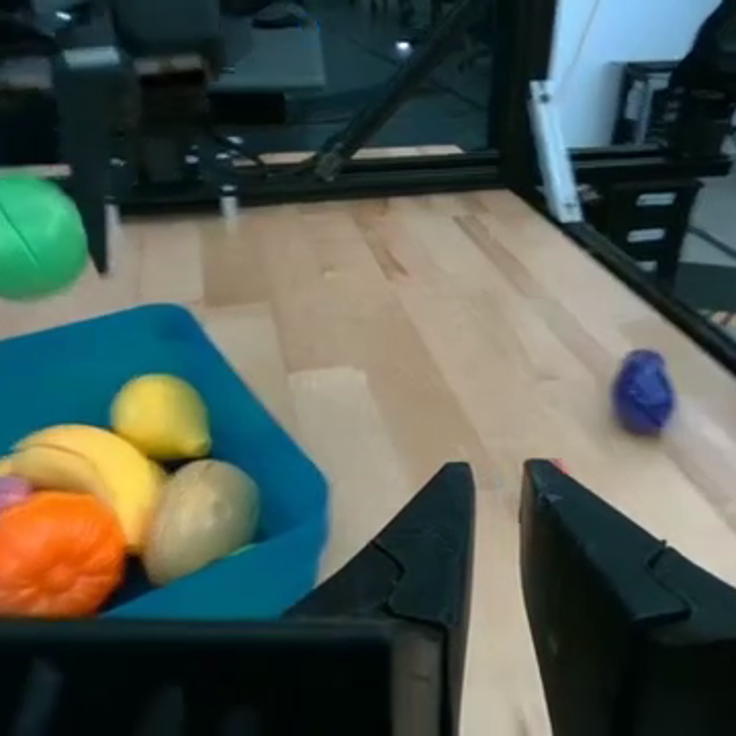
From the camera's point of view, which way should the gripper move to get away from the lemon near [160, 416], left or right?

Right.

Because of the lemon, which side of the frame is the safe lane, left or right?

Right.

Suppose the right side of the image were blacked out. Would the banana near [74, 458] be hidden?

No.

